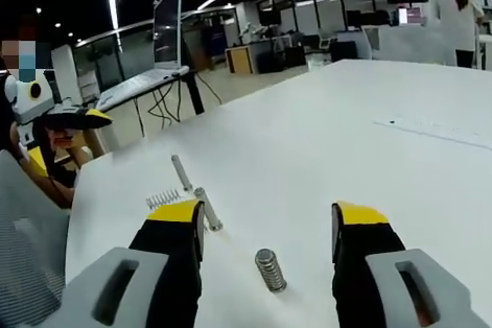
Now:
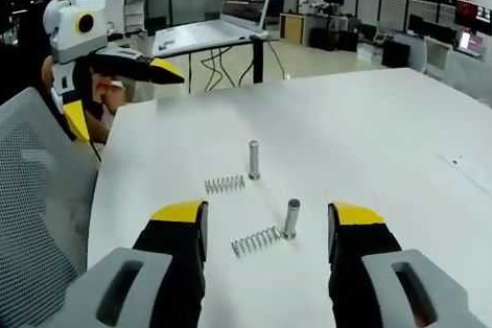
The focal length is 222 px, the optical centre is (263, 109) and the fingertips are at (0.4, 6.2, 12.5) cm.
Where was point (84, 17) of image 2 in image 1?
[33, 85]
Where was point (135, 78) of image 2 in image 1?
[79, 129]
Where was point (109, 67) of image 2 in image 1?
[58, 124]
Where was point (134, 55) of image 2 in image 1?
[74, 110]
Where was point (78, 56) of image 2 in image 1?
[34, 117]
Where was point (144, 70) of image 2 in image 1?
[84, 121]
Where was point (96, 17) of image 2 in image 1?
[42, 84]
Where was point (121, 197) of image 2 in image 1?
[91, 237]
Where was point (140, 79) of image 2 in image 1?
[83, 129]
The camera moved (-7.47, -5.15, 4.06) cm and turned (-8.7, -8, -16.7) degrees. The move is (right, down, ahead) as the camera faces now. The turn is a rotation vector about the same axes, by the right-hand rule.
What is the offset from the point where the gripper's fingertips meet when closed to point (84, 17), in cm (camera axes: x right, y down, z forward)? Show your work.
In image 1: (33, 85)
Lens distortion: too large to triangulate
Depth ≈ 16.7 cm
Right of the camera ≈ -19.7 cm
Down from the camera ≈ -10.1 cm
From the fingertips = (right, down, depth) - fingertips = (-19.7, -10.1, 16.7) - (0.4, 6.2, 12.5) = (-20.1, -16.3, 4.2) cm
Between the fingers? no
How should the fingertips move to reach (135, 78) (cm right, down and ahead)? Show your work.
In image 1: (79, 129)
Lens distortion: too large to triangulate
Depth ≈ 24.3 cm
Right of the camera ≈ -16.1 cm
Down from the camera ≈ -3.8 cm
From the fingertips = (right, down, depth) - fingertips = (-16.1, -3.8, 24.3) - (0.4, 6.2, 12.5) = (-16.5, -10.0, 11.8) cm
Between the fingers? no
